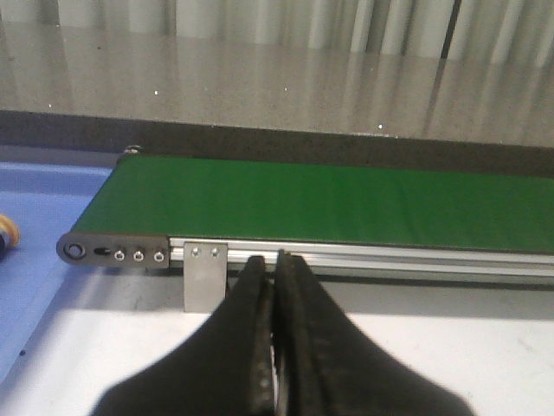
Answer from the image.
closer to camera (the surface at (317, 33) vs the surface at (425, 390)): surface at (425, 390)
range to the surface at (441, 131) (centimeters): 54.6
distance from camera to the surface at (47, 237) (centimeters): 43.2
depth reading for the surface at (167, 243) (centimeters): 32.5
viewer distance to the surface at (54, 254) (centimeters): 40.7
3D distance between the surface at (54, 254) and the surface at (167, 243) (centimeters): 15.4
